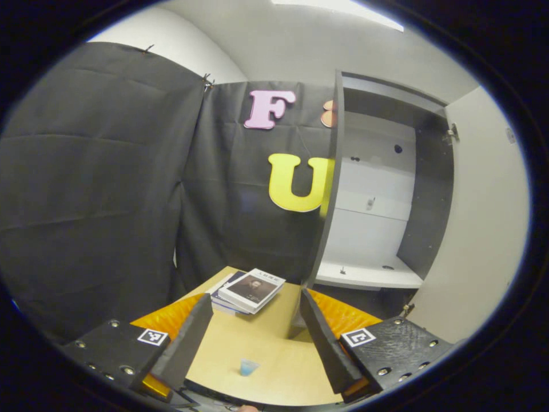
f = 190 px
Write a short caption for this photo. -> Gripper above a table beside an open cabinet
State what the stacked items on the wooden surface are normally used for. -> They look like books or magazines, which are normally used for reading.
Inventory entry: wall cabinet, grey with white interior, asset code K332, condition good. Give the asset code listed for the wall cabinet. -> The asset code for the wall cabinet is K332.
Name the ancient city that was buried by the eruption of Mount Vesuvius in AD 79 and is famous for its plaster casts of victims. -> Pompeii
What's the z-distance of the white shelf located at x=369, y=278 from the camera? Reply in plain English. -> The white shelf located at x=369, y=278 sits 6.0 inches from the camera.
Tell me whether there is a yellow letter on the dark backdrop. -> Yes, a yellow letter is on the dark backdrop.
